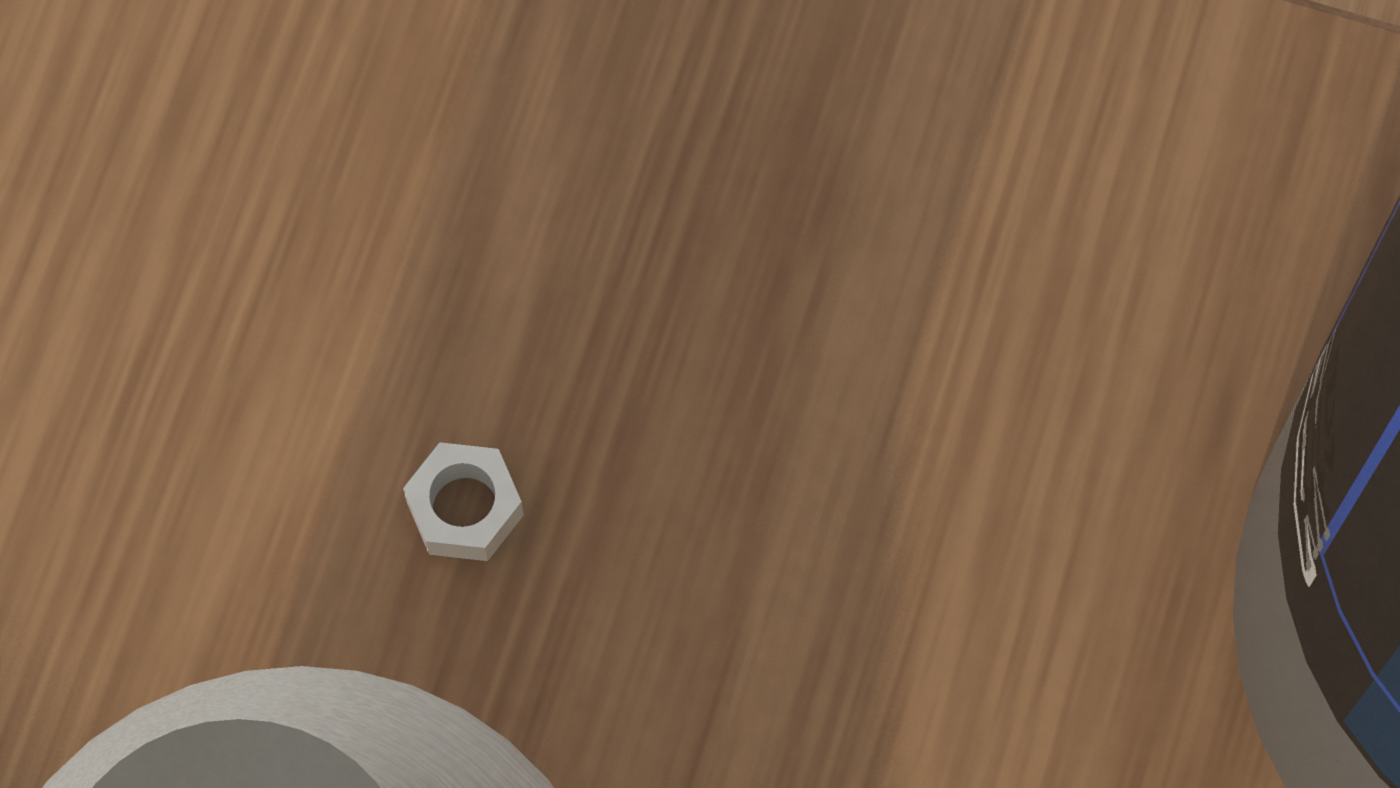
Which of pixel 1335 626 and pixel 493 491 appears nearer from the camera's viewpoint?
pixel 1335 626

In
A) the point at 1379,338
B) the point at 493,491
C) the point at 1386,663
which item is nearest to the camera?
the point at 1379,338

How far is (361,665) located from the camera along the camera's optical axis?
1.594ft

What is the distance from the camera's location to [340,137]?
1.661 feet

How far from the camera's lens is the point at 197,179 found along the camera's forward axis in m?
0.504

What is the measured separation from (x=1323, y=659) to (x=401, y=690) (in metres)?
0.119

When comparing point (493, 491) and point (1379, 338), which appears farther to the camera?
point (493, 491)

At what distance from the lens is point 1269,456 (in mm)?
492

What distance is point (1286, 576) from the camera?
44.6 cm

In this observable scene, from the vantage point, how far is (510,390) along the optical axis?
0.496m

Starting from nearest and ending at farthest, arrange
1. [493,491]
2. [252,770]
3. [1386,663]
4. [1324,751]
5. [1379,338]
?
[252,770]
[1379,338]
[1386,663]
[1324,751]
[493,491]

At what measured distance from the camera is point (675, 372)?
1.630ft

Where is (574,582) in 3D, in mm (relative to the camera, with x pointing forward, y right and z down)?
(489, -16, 24)

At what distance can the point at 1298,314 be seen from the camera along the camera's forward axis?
0.499 metres

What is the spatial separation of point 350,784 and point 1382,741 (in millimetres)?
153

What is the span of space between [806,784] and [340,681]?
0.125 m

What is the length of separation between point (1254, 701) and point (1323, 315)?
0.053m

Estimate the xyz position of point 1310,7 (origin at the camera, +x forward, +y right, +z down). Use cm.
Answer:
(51.2, 8.0, -5.1)

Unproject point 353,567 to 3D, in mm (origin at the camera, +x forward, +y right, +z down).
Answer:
(489, -43, 22)

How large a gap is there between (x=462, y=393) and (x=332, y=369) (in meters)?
0.017

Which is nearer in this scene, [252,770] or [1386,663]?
[252,770]

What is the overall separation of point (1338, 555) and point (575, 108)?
0.136 metres

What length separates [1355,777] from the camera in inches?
17.72
